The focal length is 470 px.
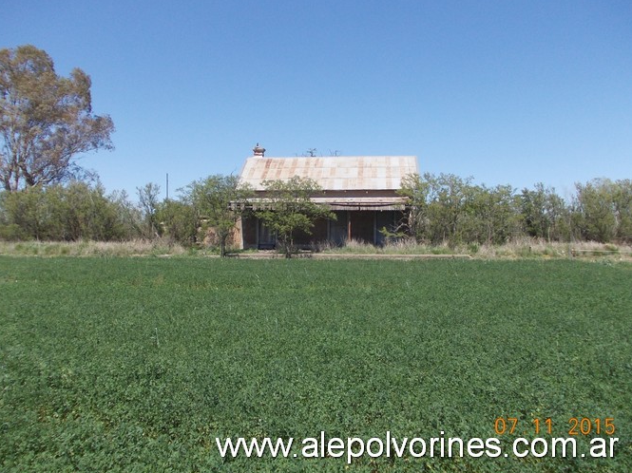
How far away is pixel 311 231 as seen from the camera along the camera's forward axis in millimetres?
28263

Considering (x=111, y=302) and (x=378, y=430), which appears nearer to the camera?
(x=378, y=430)

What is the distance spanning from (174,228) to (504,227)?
19.2 metres

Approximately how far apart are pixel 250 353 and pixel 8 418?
2741 millimetres

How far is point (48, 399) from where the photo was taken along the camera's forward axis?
16.3 feet

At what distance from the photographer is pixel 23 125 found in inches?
1476

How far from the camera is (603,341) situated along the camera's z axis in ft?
23.5

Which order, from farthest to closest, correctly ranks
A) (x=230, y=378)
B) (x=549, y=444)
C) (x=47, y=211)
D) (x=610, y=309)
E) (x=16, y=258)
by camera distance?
(x=47, y=211) → (x=16, y=258) → (x=610, y=309) → (x=230, y=378) → (x=549, y=444)

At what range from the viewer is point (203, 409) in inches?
177

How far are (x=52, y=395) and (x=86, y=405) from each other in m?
0.49

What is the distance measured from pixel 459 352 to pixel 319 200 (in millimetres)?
22664

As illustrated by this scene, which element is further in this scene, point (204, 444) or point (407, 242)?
point (407, 242)

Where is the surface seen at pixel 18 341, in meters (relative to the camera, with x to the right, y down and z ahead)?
(-4.58, 1.62, 7.21)

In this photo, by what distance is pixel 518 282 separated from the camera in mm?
13935

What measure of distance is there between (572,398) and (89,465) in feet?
14.8

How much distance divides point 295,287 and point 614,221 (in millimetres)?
24752

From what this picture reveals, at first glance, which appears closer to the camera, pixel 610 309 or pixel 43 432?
pixel 43 432

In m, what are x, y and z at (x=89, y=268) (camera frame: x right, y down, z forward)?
(-8.34, 1.17, 17.24)

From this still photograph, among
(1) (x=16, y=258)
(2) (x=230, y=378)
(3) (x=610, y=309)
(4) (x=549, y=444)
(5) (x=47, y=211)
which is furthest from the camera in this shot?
(5) (x=47, y=211)

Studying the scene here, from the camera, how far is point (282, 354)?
6190 mm

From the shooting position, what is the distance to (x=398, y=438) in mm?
3984

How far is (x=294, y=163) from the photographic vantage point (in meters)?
32.6

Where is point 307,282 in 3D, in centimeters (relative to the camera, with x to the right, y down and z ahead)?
(-25, 136, 1381)
